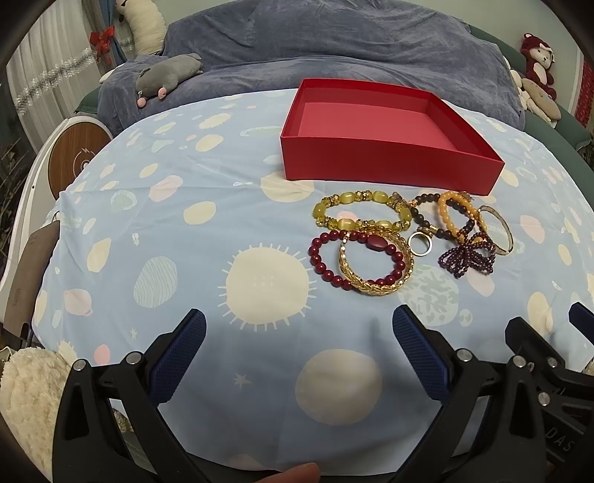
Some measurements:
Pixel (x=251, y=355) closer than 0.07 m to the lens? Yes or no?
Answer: no
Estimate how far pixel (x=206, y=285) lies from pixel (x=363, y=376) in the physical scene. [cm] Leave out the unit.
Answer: 12.5
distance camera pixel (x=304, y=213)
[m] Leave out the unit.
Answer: 0.196
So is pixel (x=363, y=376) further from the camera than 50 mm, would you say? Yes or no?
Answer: yes
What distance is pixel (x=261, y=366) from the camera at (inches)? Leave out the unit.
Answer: 4.8
